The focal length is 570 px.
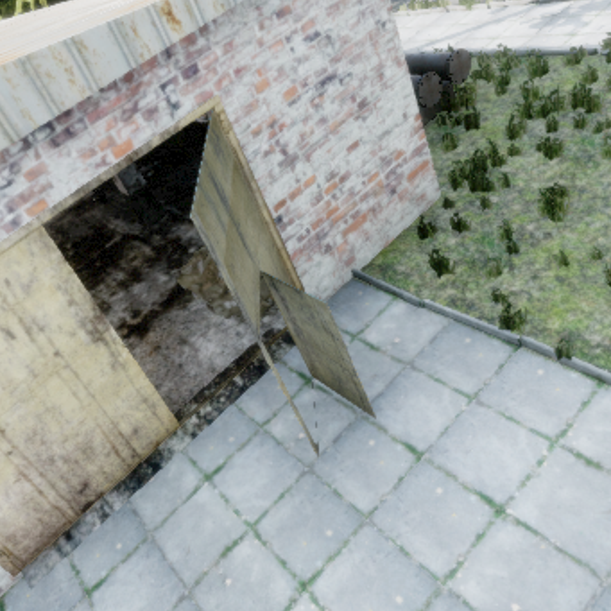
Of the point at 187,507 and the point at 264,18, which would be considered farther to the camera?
the point at 187,507

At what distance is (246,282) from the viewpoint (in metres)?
6.51

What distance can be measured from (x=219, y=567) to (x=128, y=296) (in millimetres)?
6309

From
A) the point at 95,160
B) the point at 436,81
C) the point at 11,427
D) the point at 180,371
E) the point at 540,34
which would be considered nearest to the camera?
the point at 95,160

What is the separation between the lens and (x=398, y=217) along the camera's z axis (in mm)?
10491

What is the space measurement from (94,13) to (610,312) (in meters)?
8.20

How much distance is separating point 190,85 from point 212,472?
522 cm

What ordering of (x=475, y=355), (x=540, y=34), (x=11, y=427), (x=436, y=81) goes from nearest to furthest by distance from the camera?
(x=11, y=427) < (x=475, y=355) < (x=436, y=81) < (x=540, y=34)

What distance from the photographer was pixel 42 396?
7084 millimetres

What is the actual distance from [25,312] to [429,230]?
21.9ft

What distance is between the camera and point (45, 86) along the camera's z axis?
5562 millimetres

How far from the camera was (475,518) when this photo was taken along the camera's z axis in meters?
6.78

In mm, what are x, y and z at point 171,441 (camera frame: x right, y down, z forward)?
(-2044, 1972, 8658)

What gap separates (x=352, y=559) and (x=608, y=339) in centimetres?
410

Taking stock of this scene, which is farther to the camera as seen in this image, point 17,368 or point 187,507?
point 187,507

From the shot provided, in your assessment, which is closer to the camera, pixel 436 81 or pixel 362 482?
pixel 362 482

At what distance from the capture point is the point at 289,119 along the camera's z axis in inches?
322

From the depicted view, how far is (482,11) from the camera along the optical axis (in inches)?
674

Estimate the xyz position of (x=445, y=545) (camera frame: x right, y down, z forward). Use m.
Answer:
(1.36, 2.41, 6.67)

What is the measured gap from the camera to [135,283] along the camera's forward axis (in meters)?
12.1

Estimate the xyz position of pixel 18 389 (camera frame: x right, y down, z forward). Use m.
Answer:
(-3.57, 1.04, 6.84)

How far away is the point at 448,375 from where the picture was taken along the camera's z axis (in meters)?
8.17

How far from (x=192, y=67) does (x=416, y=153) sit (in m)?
4.75
